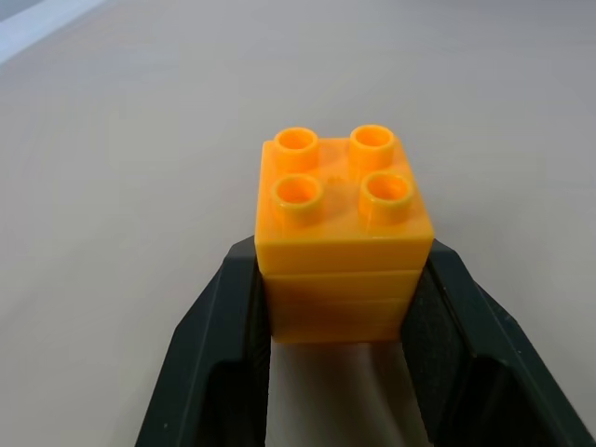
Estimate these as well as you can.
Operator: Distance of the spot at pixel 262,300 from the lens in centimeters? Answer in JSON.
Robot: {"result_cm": 7.0}
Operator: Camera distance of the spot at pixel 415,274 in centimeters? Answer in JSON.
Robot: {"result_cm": 7.0}
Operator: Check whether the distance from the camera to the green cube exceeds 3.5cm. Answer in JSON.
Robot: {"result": null}
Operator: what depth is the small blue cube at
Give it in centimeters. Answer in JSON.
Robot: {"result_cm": null}
